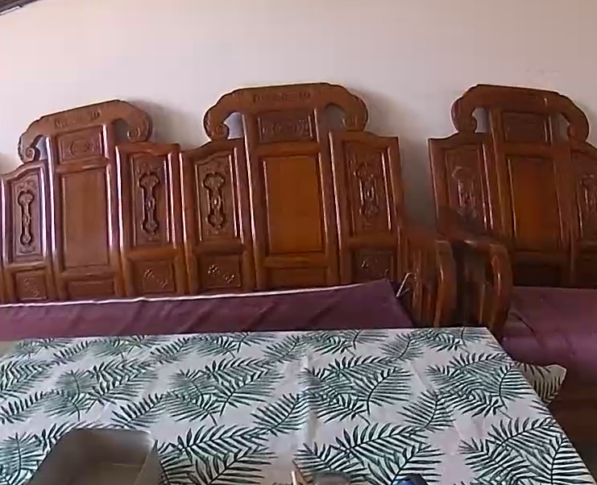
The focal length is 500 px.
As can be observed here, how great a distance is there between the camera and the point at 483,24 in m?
1.505

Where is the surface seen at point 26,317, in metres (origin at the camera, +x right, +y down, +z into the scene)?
(-0.867, 0.218, 1.407)

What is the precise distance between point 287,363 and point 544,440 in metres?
0.425

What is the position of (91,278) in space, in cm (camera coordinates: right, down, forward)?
(-69.6, 10.9, 157.6)

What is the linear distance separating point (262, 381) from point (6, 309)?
121.7 centimetres

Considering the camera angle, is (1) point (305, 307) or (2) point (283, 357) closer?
(2) point (283, 357)

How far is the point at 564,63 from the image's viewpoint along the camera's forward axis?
59.21 inches

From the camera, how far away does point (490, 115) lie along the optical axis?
59.85 inches

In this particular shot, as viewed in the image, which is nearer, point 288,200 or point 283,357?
point 283,357

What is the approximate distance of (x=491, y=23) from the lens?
150.2 centimetres

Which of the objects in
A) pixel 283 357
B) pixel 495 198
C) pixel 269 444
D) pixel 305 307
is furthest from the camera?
pixel 495 198

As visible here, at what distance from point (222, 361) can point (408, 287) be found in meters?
0.729

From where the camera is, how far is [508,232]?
1.510m

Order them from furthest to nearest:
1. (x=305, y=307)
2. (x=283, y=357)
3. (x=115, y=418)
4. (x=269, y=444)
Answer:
(x=305, y=307), (x=283, y=357), (x=115, y=418), (x=269, y=444)

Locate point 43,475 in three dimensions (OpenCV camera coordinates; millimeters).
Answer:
(-270, 247, 439)

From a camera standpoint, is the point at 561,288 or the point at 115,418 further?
the point at 561,288

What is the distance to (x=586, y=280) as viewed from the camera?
4.845ft

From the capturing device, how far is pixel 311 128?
5.100 ft

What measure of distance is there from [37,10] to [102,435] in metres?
1.670

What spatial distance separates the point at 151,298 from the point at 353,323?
0.653 metres

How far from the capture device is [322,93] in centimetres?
153.7

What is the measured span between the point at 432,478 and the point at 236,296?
1033mm

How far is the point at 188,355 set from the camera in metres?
0.832
